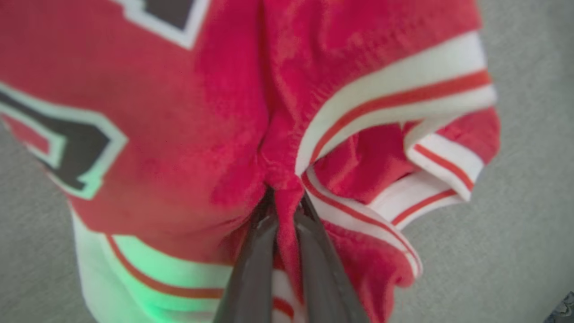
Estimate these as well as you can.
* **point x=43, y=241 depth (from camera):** 4.0 inches
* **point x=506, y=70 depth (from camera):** 5.8 inches
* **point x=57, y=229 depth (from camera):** 4.0 inches
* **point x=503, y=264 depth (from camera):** 5.6 inches
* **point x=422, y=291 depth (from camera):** 5.2 inches
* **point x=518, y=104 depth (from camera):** 5.8 inches
